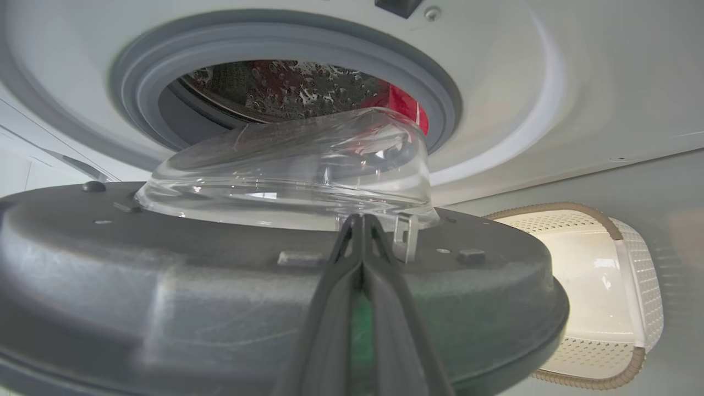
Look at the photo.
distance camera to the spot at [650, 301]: 32.8 centimetres
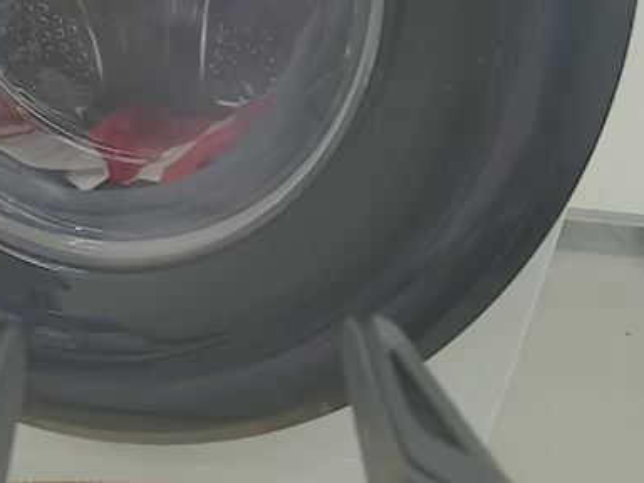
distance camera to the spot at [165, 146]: 48.8 centimetres
